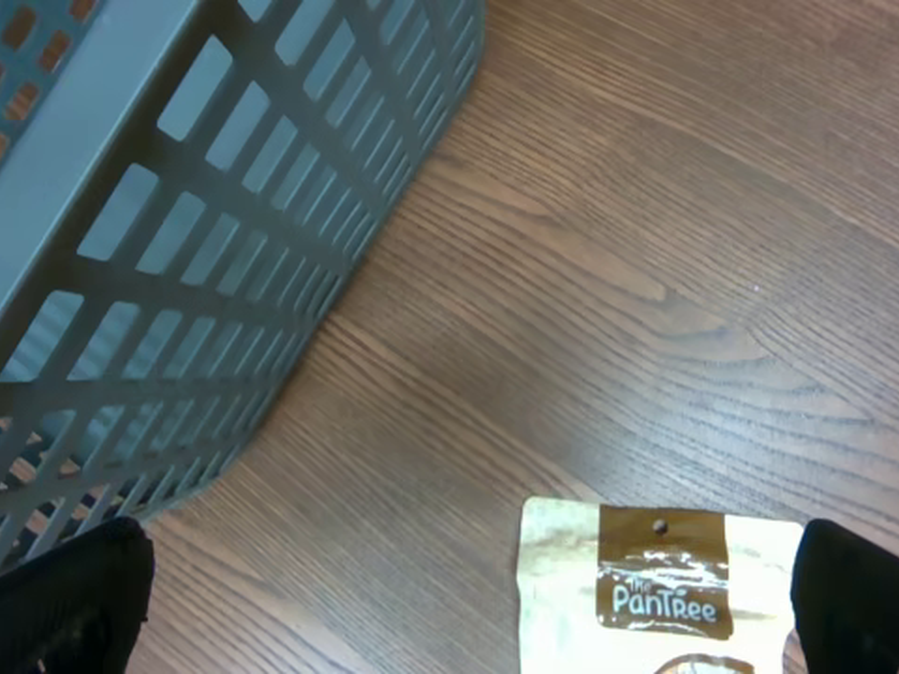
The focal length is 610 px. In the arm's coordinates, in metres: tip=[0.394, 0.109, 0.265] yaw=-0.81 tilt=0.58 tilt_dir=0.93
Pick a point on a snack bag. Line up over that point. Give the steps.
Snack bag: pixel (656, 583)
Going straight down, the gripper lands at: (513, 445)
Gap right in the picture ≈ 0.082 m
Gap up in the picture ≈ -0.075 m
Picture right, in the arm's axes = (cos(yaw), sin(yaw)) = (cos(-0.81), sin(-0.81)) = (0.689, -0.724)
Picture up, in the arm's axes = (-sin(yaw), cos(yaw)) = (0.724, 0.689)
Move = gap right × picture right + gap up × picture up = 0.082 × (0.689, -0.724) + (-0.075) × (0.724, 0.689) = (0.002, -0.111) m
New position = tip + move = (0.394, 0.109) + (0.002, -0.111) = (0.396, -0.002) m
Length of the move = √(0.002² + (-0.111)²) = 0.111 m
Lined up already (within 0.02 m)? 0.111 ≥ 0.02, so no
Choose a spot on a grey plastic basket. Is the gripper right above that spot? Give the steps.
Grey plastic basket: pixel (145, 158)
Going straight down, the gripper lands at: (513, 445)
Gap right in the picture ≈ -0.080 m
Gap up in the picture ≈ 0.081 m
Picture right, in the arm's axes = (cos(yaw), sin(yaw)) = (cos(-0.81), sin(-0.81)) = (0.689, -0.724)
Picture up, in the arm's axes = (-sin(yaw), cos(yaw)) = (0.724, 0.689)
Move = gap right × picture right + gap up × picture up = -0.080 × (0.689, -0.724) + 0.081 × (0.724, 0.689) = (0.004, 0.114) m
New position = tip + move = (0.394, 0.109) + (0.004, 0.114) = (0.398, 0.223) m
Length of the move = √(0.004² + 0.114²) = 0.114 m
Lined up (within 0.02 m)? 0.114 ≥ 0.02, so no
